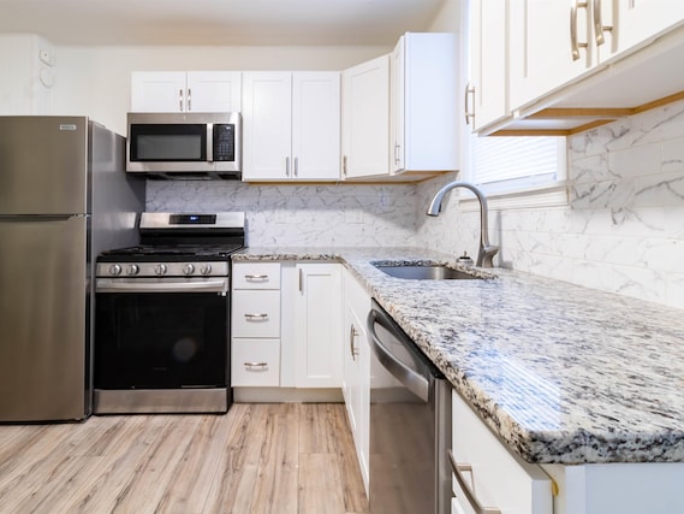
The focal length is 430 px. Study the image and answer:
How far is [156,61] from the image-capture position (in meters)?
3.21

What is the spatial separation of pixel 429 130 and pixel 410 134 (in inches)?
4.4

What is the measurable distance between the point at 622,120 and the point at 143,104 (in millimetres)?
2744

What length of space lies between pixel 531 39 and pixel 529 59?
0.15 feet

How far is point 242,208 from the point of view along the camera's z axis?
3166 mm

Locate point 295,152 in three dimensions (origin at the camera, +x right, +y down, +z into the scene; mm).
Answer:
(-309, -695, 2869)

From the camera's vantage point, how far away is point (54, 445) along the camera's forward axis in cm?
215

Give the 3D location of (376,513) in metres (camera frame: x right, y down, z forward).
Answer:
(0.10, 0.75, 1.26)

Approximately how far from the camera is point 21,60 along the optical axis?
306 centimetres

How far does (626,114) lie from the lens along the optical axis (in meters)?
1.13

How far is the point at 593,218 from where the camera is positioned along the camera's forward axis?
1303mm

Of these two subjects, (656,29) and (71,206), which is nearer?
(656,29)

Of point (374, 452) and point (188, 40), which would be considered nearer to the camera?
point (374, 452)

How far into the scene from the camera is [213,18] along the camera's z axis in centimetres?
277

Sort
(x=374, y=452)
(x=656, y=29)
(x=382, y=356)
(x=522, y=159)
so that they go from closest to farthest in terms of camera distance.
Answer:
(x=656, y=29)
(x=382, y=356)
(x=374, y=452)
(x=522, y=159)

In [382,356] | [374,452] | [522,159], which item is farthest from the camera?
[522,159]

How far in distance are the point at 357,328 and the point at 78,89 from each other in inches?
113

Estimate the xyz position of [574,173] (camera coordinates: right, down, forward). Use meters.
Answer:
(0.77, -0.27, 1.40)

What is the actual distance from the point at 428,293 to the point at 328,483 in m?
1.10

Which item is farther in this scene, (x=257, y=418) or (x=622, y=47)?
(x=257, y=418)

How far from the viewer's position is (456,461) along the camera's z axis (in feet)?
2.09

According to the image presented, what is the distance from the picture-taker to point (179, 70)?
3.21m

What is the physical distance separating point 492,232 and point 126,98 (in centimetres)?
281
